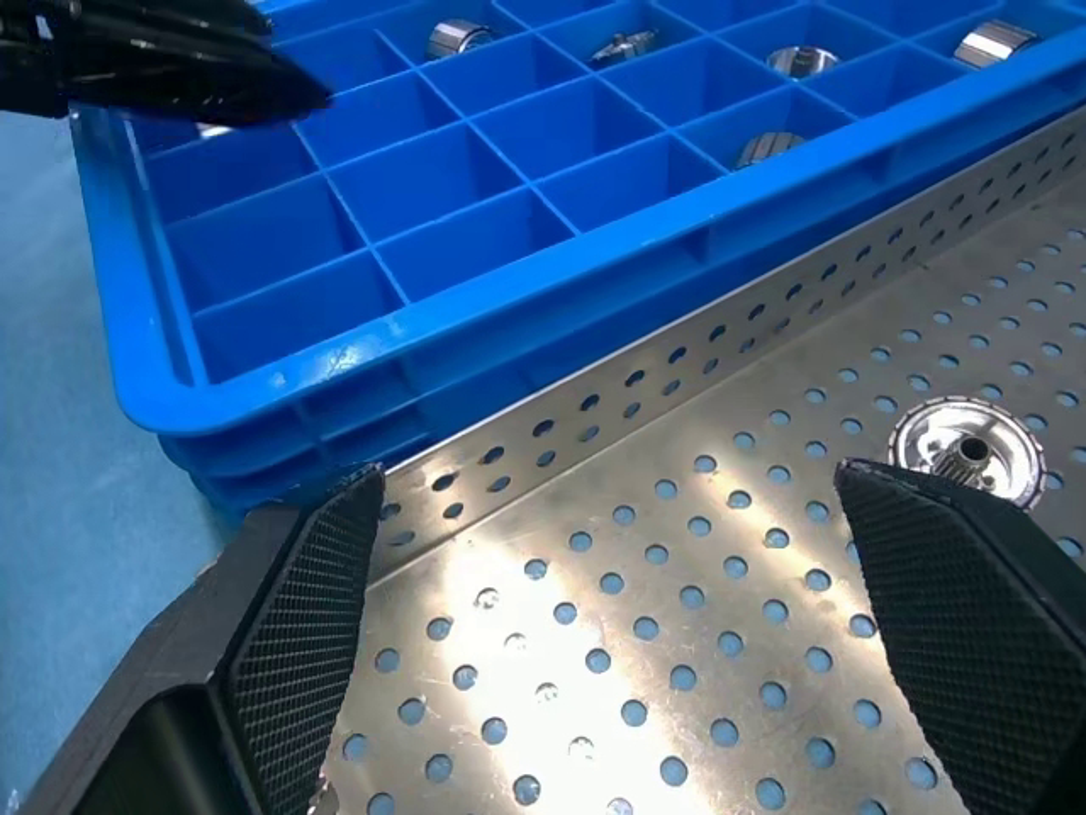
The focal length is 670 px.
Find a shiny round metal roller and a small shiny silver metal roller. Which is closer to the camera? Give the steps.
Shiny round metal roller: at (993, 41), depth: about 26.8 cm
Small shiny silver metal roller: at (453, 38), depth: about 32.2 cm
Compare the depths: 26.8 < 32.2
Answer: shiny round metal roller
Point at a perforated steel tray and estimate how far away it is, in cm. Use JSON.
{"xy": [620, 623], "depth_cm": 18.1}
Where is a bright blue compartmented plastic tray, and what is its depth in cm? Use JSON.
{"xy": [333, 287], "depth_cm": 20.9}
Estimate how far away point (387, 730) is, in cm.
16.7
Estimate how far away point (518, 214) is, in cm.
23.0
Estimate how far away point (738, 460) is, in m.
0.209
